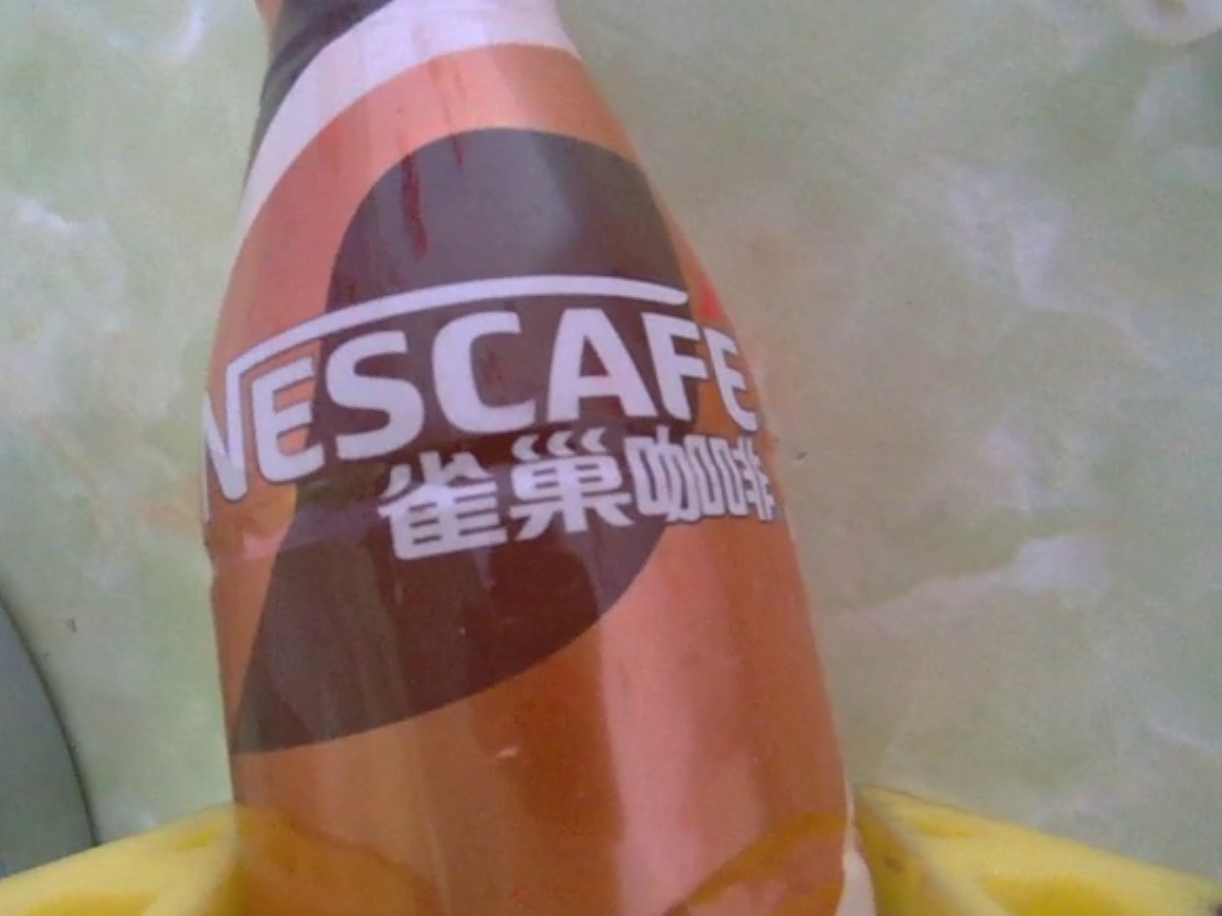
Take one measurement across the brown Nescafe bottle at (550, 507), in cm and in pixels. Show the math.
Physical span ≈ 4.8 cm
Edges: (209, 547), (771, 482)
Apparent span = √((771 - 209)² + (547 - 482)²) = 566 px
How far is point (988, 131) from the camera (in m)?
0.097
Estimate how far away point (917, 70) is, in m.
0.099
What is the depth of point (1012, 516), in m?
0.098
